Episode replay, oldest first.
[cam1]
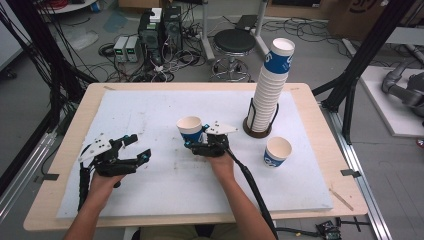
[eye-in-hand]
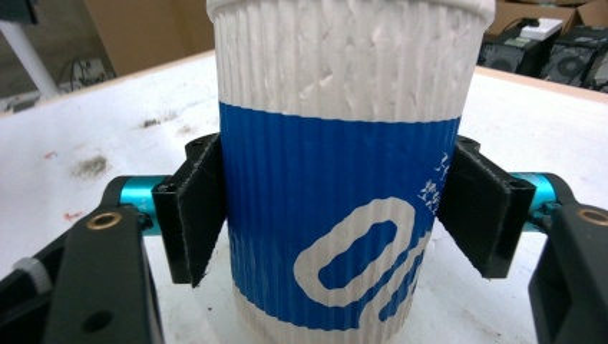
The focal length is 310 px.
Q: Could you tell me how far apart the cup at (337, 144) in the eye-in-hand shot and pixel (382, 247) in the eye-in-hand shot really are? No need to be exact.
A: 1 inch
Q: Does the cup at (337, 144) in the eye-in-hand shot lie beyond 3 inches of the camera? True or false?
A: false
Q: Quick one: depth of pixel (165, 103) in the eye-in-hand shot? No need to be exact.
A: 13 inches
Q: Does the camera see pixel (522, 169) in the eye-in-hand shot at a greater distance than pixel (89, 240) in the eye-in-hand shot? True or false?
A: true
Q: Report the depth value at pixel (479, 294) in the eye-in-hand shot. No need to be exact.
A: 5 inches
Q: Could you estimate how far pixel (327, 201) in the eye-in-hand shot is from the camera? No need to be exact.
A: 3 inches
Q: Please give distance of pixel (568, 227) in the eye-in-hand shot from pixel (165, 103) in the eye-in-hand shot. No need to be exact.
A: 13 inches
